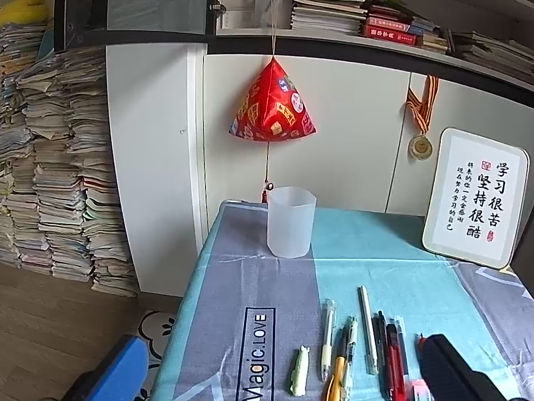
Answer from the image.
- What's the grasp width for the frosted plastic cup? I need it in mm. No need to be exact. Don't use digits.
- seventy millimetres
- Longest visible extent of the frosted plastic cup? I need it in mm. No need to be exact. Don't use digits.
- one hundred seventeen millimetres
- How far apart, point to point, are the red pen @ (393, 349) and the frosted plastic cup @ (296, 236)? I need it in mm. No need to be exact. Don't use digits.
- two hundred twenty-nine millimetres
